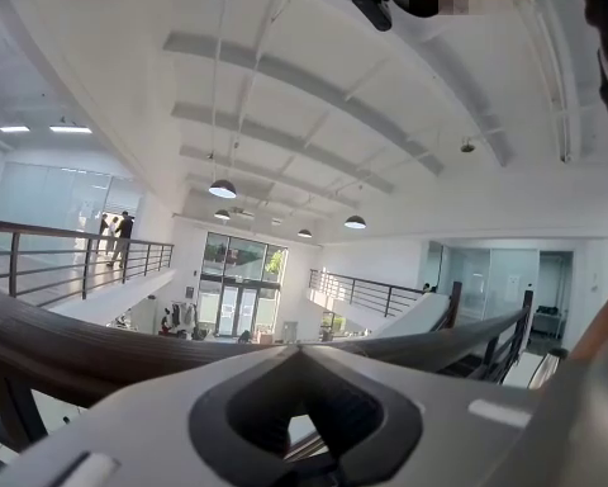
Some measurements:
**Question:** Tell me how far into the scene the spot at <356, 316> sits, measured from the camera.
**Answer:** 160.3 inches.

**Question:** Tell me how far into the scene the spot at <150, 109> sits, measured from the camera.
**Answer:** 66.9 inches.

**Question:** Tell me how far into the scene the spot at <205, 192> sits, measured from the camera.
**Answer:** 191.6 inches.

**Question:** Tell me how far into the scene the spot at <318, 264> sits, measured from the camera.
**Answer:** 225.9 inches.

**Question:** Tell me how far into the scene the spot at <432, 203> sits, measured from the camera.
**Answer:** 117.0 inches.

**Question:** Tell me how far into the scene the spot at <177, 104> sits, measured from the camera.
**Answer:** 86.4 inches.

